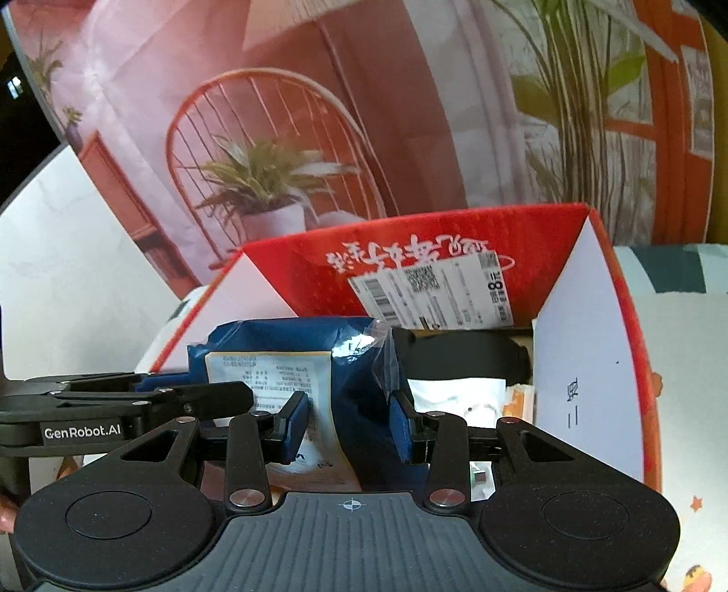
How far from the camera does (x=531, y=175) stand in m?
0.397

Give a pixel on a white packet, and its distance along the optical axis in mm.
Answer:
(460,396), 236 mm

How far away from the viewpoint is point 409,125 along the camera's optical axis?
407 millimetres

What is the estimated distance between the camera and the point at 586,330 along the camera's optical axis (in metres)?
0.168

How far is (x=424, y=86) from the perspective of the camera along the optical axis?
358 mm

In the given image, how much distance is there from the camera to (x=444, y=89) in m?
0.354

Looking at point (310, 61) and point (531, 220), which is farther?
point (310, 61)

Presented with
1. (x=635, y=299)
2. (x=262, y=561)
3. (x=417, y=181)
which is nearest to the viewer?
(x=262, y=561)

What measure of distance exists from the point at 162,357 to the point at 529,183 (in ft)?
1.612

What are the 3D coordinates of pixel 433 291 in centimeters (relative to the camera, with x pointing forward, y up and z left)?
(28.4, 2.1, -7.0)

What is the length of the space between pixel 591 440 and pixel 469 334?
173mm

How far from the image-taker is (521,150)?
378 millimetres

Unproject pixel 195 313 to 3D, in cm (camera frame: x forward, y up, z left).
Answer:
(28.2, 0.3, 14.0)

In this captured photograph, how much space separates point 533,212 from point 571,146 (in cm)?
26.5

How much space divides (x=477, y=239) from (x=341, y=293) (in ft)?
0.464

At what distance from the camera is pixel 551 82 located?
0.288 metres

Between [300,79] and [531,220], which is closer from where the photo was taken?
[531,220]

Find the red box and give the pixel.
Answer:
[455,246]

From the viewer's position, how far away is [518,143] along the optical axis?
0.372m
